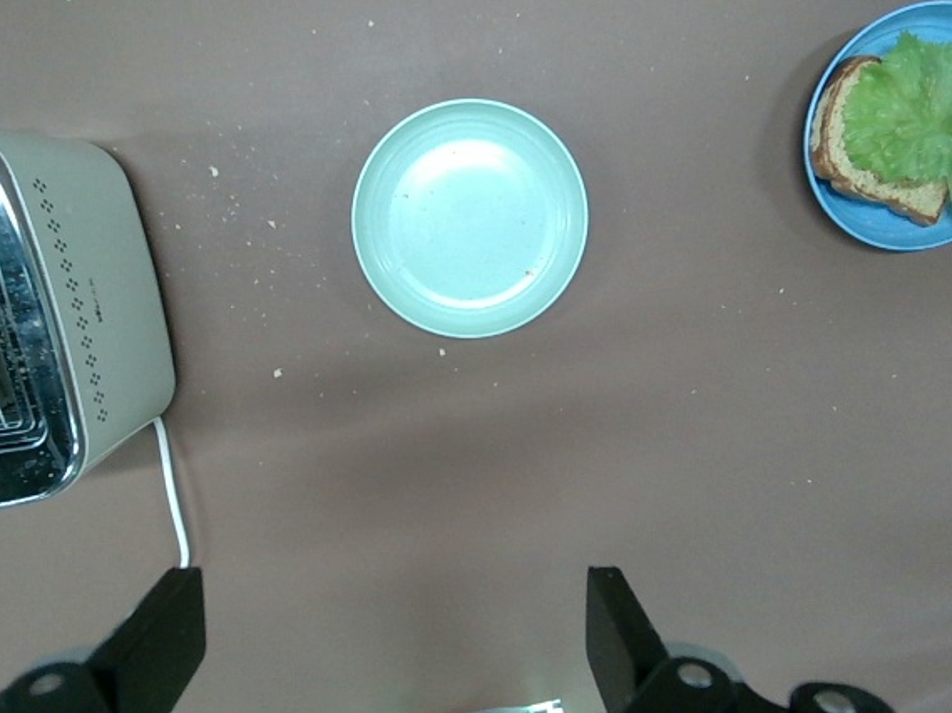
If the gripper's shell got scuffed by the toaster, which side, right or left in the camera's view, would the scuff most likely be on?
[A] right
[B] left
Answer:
B
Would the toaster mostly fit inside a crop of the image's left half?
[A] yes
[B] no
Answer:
A
